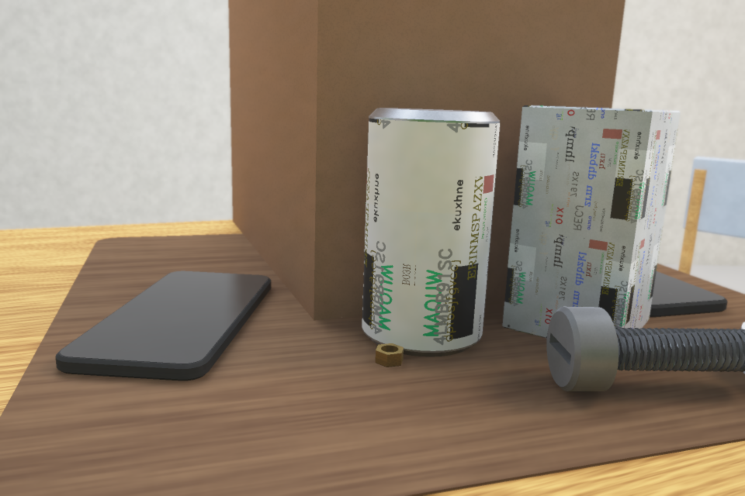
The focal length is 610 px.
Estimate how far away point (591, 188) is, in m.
0.309
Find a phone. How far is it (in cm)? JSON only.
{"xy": [168, 328], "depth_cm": 31.2}
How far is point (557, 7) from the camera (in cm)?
36.4
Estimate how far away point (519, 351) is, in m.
0.319
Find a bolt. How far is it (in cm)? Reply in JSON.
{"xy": [632, 349], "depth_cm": 26.9}
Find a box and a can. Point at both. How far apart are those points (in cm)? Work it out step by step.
Box: at (587, 213), depth ≈ 31.2 cm
Can: at (428, 228), depth ≈ 28.8 cm
Offset in the image plane ≈ 8.5 cm
Depth offset = 31.2 - 28.8 = 2.4 cm
Total distance = √(offset in the image plane² + depth offset²) = √(8.5² + 2.4²) = 8.8 cm
